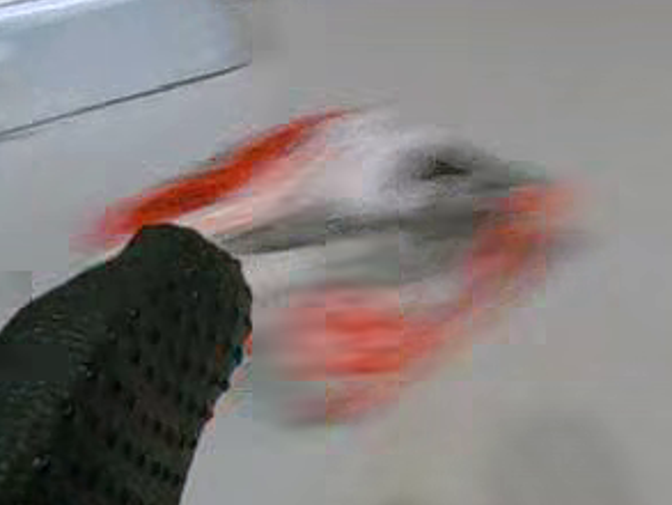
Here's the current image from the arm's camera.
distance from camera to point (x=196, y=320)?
8.9 centimetres

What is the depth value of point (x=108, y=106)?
33.0 centimetres

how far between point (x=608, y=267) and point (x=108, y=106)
20.0 centimetres

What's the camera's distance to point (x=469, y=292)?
19.3 centimetres

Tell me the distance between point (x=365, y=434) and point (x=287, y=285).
4.5 centimetres

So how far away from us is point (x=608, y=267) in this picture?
19.2 centimetres

